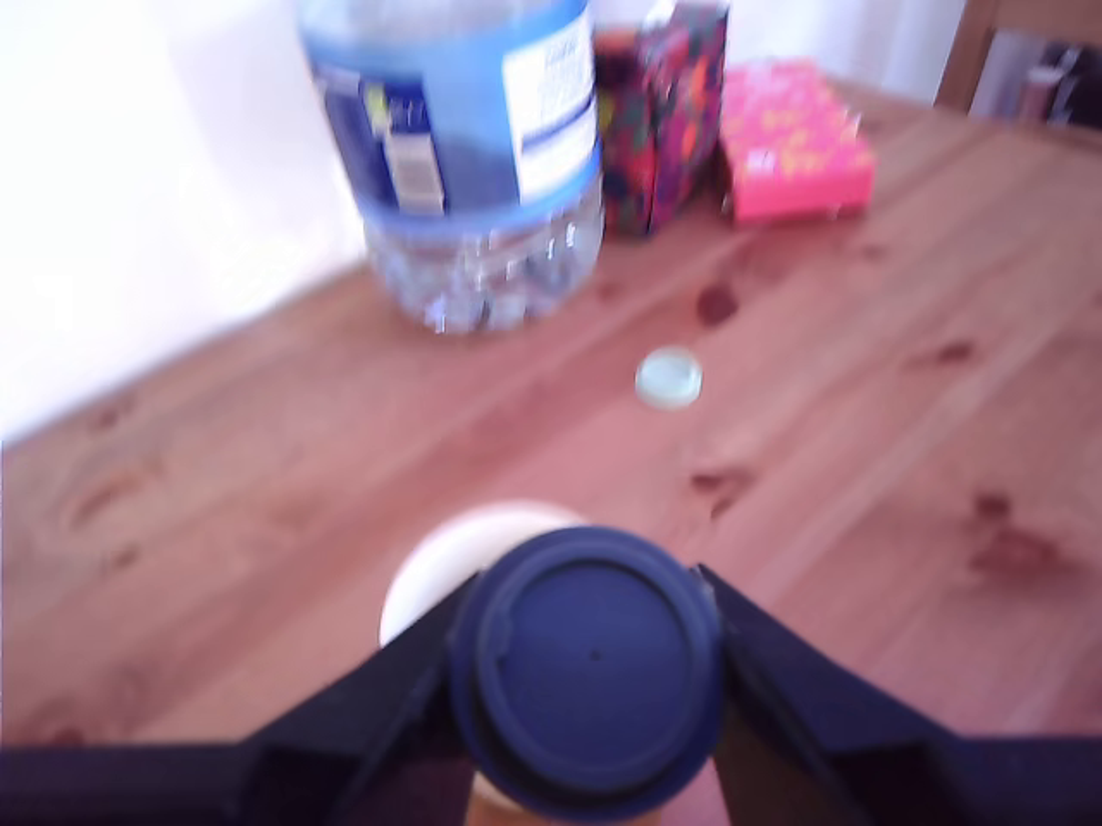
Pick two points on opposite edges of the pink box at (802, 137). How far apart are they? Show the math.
Physical span ≈ 9.1 cm
Edge pixels: (722, 146), (856, 132)
Span in pixels = √((856 − 722)² + (146 − 132)²) = 135 px
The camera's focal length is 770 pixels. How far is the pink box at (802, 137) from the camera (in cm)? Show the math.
Distance = focal length × physical span ÷ span in pixels = 770 × 9.1 ÷ 135 = 51.9 cm
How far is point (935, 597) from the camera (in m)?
0.33
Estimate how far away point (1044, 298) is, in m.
0.45
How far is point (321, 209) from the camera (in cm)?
52.5
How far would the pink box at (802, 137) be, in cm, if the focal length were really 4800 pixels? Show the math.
Distance = focal length × physical span ÷ span in pixels = 4800 × 9.1 ÷ 135 = 323.6 cm
